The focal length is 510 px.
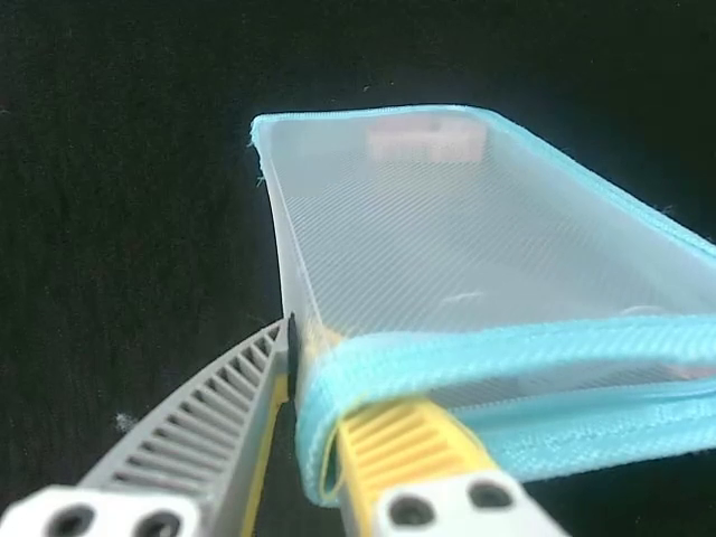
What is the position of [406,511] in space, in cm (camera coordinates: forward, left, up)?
(7.2, -0.9, -3.5)

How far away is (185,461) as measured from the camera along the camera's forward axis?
8.7 cm

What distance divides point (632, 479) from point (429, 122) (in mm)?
208

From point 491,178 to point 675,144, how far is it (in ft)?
0.413

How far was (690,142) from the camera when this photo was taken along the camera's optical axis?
299mm

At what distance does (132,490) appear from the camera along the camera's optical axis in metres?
0.078

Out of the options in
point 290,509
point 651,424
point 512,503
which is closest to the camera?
point 512,503

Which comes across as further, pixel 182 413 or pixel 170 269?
pixel 170 269

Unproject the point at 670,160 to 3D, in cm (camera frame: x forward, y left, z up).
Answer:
(29.6, -18.8, 5.9)

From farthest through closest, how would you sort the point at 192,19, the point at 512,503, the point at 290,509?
the point at 192,19, the point at 290,509, the point at 512,503

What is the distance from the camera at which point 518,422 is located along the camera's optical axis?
12.2 cm

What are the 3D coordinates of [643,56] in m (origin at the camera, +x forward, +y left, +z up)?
(0.315, -0.184, 0.127)

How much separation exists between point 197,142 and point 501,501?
272 mm

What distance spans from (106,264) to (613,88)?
31.2 cm

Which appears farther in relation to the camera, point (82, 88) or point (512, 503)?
point (82, 88)

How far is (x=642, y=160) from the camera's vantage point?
0.296 metres

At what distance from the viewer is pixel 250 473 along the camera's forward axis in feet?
0.309

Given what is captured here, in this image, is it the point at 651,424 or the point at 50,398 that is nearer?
the point at 651,424

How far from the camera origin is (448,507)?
0.070 metres

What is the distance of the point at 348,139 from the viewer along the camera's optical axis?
0.275m

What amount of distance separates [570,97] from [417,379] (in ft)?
0.885

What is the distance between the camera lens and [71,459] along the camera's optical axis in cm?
25.0

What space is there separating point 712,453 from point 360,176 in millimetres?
222
